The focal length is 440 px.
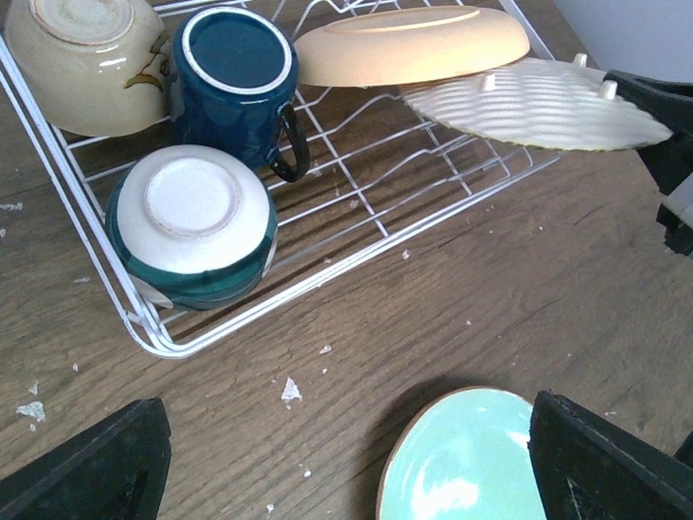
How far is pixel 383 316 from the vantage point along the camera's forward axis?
37.8 centimetres

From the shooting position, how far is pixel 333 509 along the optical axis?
1.027 feet

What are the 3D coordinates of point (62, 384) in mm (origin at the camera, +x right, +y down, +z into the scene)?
(-182, 80, 280)

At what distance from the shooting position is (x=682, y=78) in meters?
0.603

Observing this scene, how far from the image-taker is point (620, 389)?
44.6 centimetres

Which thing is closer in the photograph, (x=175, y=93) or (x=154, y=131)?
(x=175, y=93)

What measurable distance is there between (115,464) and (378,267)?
327 millimetres

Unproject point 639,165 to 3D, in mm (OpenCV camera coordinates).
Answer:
(394, -128, 589)

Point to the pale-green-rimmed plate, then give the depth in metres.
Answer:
(540, 104), 0.254 metres

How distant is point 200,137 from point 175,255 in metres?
0.098

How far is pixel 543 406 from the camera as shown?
88mm

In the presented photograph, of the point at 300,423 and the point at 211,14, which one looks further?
the point at 300,423

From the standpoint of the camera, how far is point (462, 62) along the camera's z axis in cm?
28.8

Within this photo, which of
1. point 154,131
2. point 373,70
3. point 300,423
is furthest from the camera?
point 154,131

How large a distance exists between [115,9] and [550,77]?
28.8 cm

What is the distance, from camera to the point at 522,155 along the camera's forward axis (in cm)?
51.0

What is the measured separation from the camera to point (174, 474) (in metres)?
0.286

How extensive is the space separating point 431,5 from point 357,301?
401mm
